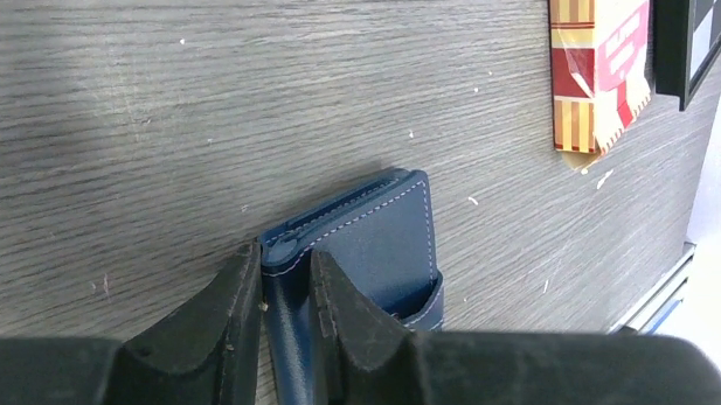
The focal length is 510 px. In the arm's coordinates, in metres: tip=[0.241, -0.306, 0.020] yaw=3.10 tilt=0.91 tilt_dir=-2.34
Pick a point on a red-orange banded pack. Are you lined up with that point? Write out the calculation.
Red-orange banded pack: at (602, 41)
Where the gripper would land if it went straight down: (280, 261)
Gap right in the picture: about 0.179 m
Gap up in the picture: about 0.071 m
Picture right, in the arm's axes = (cos(yaw), sin(yaw)) = (cos(3.10), sin(3.10)) = (-0.999, 0.042)
Picture up, in the arm's axes = (-sin(yaw), cos(yaw)) = (-0.042, -0.999)
Move = gap right * picture right + gap up * picture up = 0.179 * (-0.999, 0.042) + 0.071 * (-0.042, -0.999) = (-0.182, -0.063) m
Goal = tip + move = (0.241, -0.306) + (-0.182, -0.063) = (0.059, -0.369) m
Distance to move = sqrt((-0.182)^2 + (-0.063)^2) = 0.193 m
Lined up (within 0.02 m)? 0.193 >= 0.02, so no
